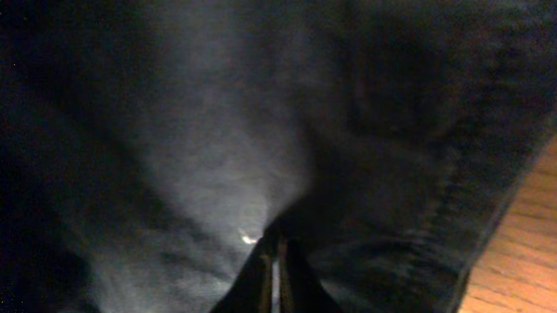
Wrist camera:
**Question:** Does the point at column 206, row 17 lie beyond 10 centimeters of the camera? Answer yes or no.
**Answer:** No.

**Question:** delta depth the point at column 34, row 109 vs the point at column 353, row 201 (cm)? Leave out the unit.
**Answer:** 3.8

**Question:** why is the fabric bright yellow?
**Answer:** It isn't yellow, the fabric is dark, close to black or navy.

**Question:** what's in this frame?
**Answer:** A close-up of dark, wrinkled fabric with a stitched seam, lying on a brown wood-grain surface, with a dark gripper-like tip at the bottom edge.

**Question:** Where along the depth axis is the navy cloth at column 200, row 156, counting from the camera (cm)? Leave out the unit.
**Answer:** 9.8

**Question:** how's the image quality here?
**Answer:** Dim, blurry and grainy

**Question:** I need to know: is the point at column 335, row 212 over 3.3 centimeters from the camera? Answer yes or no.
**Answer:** Yes.

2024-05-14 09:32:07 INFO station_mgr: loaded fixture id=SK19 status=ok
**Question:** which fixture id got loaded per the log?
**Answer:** SK19

